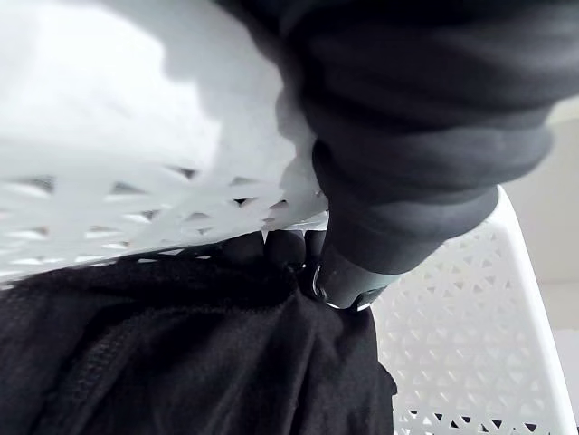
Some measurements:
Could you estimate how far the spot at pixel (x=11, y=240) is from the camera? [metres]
0.062 metres
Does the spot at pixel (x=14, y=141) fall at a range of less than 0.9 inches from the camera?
No
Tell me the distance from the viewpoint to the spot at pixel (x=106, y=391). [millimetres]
84 millimetres
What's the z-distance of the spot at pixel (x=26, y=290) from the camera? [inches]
3.6 inches
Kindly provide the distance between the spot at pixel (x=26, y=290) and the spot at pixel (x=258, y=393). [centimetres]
8.5 centimetres
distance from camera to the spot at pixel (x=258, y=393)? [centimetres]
9.0 centimetres
